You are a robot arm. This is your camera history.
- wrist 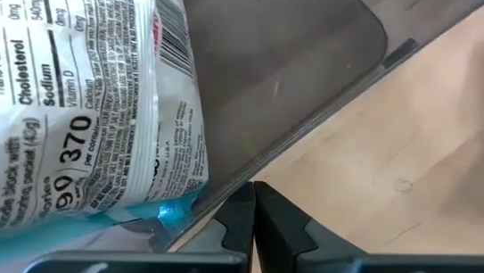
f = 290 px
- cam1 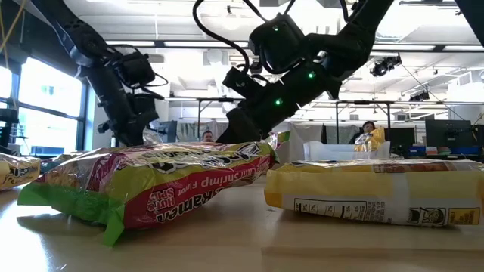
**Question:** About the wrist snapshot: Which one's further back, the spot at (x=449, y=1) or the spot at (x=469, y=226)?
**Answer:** The spot at (x=449, y=1)

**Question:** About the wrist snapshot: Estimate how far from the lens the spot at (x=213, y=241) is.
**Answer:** 6.1 cm

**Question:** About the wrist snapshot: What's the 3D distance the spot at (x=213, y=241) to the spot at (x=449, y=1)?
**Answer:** 19.7 cm

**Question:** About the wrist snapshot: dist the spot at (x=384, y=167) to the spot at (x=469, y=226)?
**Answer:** 5.0 cm

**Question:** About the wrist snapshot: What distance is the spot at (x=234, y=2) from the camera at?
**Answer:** 16.6 cm

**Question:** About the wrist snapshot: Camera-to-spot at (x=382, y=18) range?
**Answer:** 16.9 cm

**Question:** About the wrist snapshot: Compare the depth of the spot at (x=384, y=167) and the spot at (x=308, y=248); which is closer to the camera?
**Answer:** The spot at (x=308, y=248)

